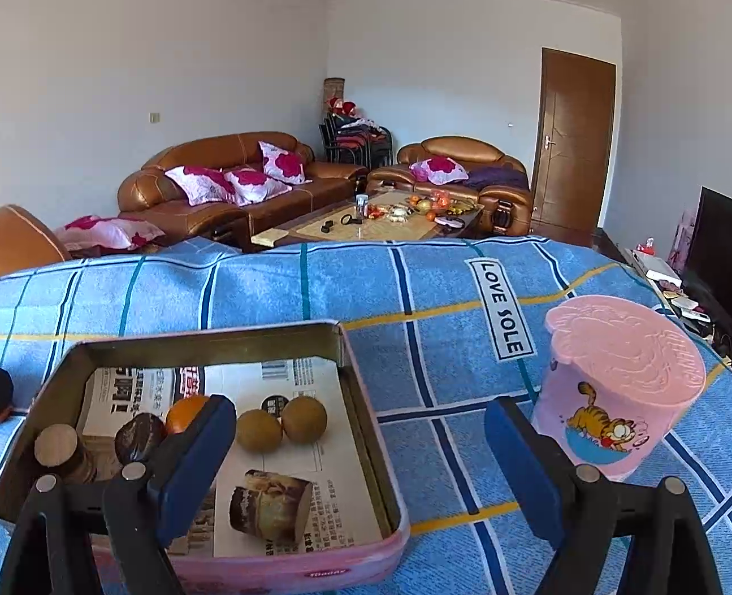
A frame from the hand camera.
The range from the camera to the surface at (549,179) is 11.3 ft.
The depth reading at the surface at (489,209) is 9.2 ft.
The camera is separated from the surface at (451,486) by 0.5 ft.
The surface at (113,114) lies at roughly 5.6 ft from the camera.
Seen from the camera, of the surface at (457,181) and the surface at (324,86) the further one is the surface at (324,86).
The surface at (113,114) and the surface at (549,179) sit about 14.0 ft from each other.
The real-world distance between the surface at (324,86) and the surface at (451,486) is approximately 15.3 ft.
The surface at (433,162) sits 10.4 ft from the camera.
